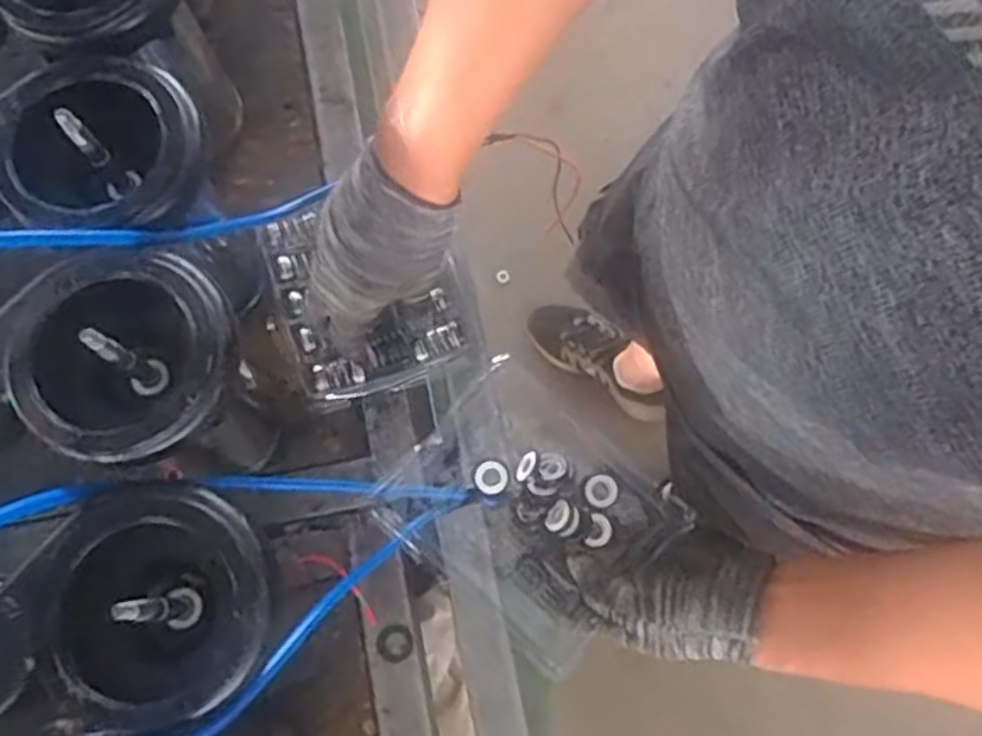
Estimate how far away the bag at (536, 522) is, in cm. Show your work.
Edges: (444, 375), (647, 545)
True size ~ 18.6 cm
Size in pixels = sqrt((647 - 444)**2 + (545 - 375)**2) = 265 px
Focal length ~ 800 px
Depth = focal length * true size / size in pixels = 800 * 18.6 / 265 = 56.2 cm
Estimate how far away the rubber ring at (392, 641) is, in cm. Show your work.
Edges: (394, 623), (394, 663)
True size ~ 2.9 cm
Size in pixels = 663 - 623 = 40 px
Depth = focal length * true size / size in pixels = 800 * 2.9 / 40 = 58.0 cm
